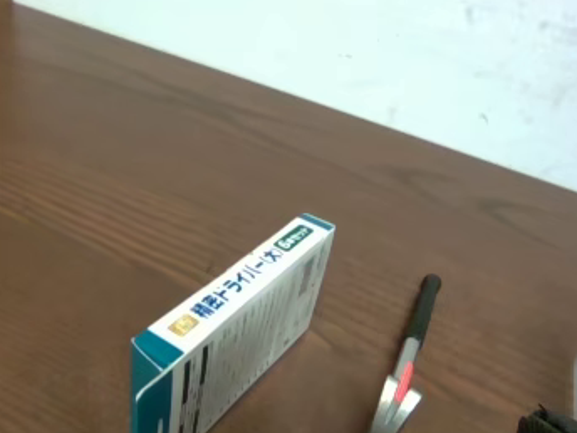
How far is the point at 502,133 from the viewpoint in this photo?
58.9cm

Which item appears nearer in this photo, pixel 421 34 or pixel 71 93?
pixel 71 93

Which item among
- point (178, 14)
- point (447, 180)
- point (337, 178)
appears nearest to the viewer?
point (337, 178)

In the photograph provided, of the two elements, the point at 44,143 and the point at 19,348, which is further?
the point at 44,143

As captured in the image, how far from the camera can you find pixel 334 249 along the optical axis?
0.414 meters

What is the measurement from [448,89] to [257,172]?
23.6 centimetres

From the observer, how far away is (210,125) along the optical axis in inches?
20.92

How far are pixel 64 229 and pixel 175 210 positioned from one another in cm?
8.2

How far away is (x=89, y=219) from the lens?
1.226 ft

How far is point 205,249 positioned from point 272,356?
108 mm

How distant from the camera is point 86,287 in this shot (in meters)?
0.321

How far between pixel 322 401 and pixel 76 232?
0.198 meters

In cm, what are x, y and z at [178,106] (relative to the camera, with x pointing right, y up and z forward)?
(-11.1, 11.0, 54.7)

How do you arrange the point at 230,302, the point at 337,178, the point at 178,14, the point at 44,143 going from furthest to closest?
the point at 178,14, the point at 337,178, the point at 44,143, the point at 230,302

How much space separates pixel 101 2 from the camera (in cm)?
65.2

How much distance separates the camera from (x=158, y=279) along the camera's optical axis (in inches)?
13.45

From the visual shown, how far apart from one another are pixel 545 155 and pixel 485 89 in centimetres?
9.4

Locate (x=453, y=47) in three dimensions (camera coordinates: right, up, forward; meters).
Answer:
(0.161, 0.166, 0.561)

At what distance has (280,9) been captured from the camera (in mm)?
593

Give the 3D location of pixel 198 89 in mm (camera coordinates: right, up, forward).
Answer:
(-98, 136, 591)

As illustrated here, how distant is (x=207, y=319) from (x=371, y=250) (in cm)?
22.6

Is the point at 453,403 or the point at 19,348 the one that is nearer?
the point at 19,348

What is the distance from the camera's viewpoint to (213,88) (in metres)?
0.604
